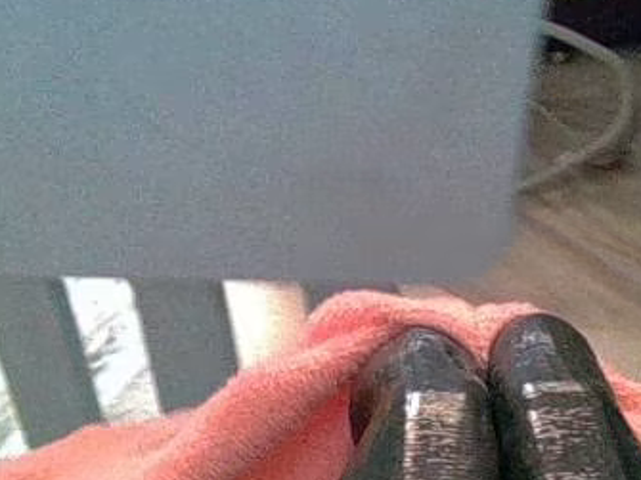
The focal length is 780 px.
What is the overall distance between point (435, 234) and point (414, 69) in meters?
0.07

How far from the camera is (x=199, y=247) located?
37.2cm

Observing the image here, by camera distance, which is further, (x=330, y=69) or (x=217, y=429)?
(x=330, y=69)

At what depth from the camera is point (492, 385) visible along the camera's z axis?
0.08m

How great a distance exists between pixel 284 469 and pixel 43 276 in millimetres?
343

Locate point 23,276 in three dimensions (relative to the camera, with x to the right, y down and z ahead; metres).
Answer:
(-0.150, 0.020, 0.415)

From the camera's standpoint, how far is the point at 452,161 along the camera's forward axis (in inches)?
12.51

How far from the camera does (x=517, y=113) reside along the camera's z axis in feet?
0.99

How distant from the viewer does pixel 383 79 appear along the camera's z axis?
1.021 ft

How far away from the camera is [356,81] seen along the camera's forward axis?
315mm

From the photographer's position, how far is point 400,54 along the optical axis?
0.30 meters

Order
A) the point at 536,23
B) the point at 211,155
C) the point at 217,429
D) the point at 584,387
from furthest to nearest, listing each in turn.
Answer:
the point at 211,155
the point at 536,23
the point at 217,429
the point at 584,387

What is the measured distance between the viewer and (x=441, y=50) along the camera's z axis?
0.983 feet

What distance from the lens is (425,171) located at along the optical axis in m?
0.32

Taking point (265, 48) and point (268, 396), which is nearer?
point (268, 396)

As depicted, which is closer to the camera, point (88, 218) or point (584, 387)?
point (584, 387)

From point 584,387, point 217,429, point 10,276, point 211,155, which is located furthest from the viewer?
point 10,276

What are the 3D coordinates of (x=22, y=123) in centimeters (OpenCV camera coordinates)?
(-13.2, -5.1, 36.8)

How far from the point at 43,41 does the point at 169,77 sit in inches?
2.22

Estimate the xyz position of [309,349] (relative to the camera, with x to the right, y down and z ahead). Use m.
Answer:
(-0.001, 0.015, 0.104)

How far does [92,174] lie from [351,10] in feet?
0.48

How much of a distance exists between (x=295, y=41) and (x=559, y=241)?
85.6 centimetres

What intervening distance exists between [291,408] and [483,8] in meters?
0.23
